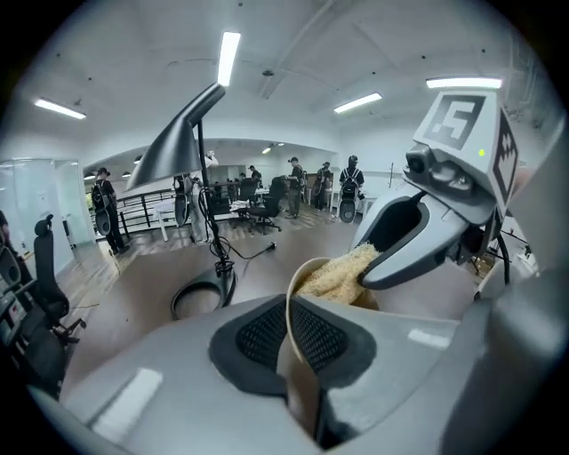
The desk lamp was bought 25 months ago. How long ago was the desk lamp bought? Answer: The desk lamp was bought 25 months ago.
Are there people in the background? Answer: Yes, several people are standing in the background.
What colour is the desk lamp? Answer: Black
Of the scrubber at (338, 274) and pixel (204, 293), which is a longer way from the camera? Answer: pixel (204, 293)
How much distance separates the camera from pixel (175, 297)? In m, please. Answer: 0.25m
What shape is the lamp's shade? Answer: Roughly a cone
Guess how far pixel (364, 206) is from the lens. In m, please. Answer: 2.98m
